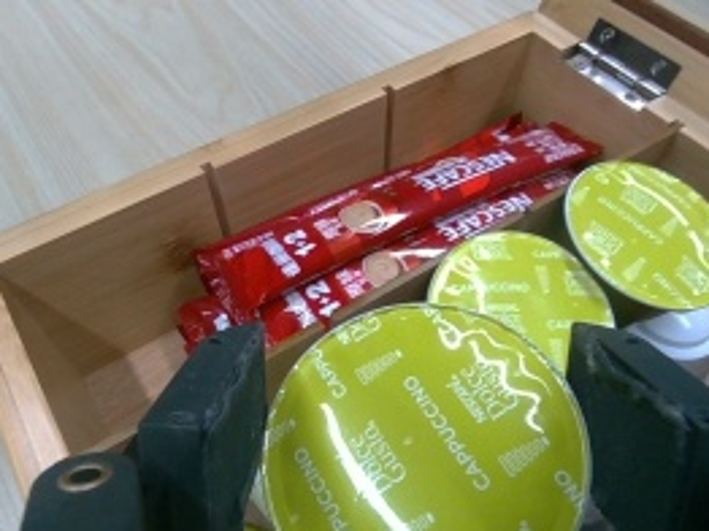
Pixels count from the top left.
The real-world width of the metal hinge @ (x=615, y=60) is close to 0.8 inches.
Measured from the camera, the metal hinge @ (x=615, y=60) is 8.5 inches away.
